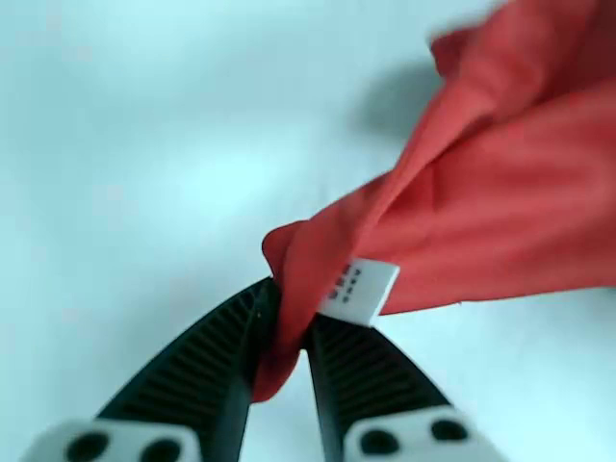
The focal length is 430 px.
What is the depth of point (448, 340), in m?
0.265
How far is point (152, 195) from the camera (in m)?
0.274
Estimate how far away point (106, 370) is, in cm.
30.0
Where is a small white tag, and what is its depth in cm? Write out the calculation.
Location: (358, 292)
Endpoints: (340, 280), (384, 302)
Size in the image = √((384 − 340)² + (302 − 280)²) = 49 px
Physical size ≈ 1.4 cm
Depth = focal length × physical size ÷ size in the image = 430 × 1.4 ÷ 49 = 12.3 cm
